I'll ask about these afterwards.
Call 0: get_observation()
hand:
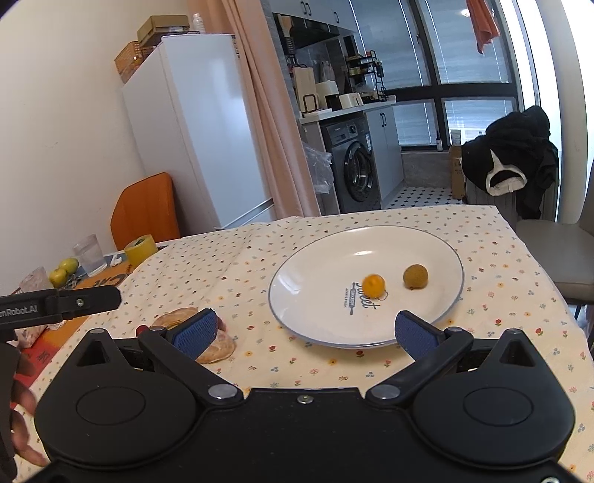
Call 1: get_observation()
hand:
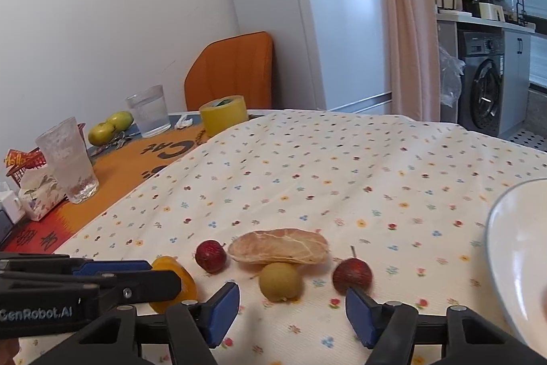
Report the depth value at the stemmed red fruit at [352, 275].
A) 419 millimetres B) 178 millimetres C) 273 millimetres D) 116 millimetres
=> B
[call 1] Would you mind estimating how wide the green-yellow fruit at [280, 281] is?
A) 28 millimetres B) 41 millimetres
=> A
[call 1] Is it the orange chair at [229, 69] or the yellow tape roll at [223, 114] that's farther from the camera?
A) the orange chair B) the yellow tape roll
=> A
